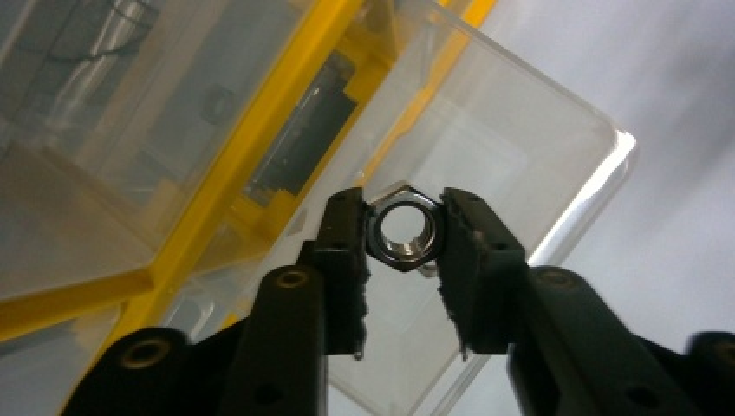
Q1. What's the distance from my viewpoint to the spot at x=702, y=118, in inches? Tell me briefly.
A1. The spot at x=702, y=118 is at a depth of 11.2 in.

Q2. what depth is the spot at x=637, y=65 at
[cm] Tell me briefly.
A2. The spot at x=637, y=65 is at a depth of 29.0 cm.

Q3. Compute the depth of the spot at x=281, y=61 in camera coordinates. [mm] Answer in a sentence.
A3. The spot at x=281, y=61 lies at roughly 108 mm from the camera.

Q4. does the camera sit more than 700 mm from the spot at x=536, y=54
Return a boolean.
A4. False

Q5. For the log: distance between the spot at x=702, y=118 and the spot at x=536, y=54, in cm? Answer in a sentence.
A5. As the crow flies, the spot at x=702, y=118 to the spot at x=536, y=54 is 13.3 cm.

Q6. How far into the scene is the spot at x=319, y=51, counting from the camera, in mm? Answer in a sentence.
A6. The camera is separated from the spot at x=319, y=51 by 109 mm.

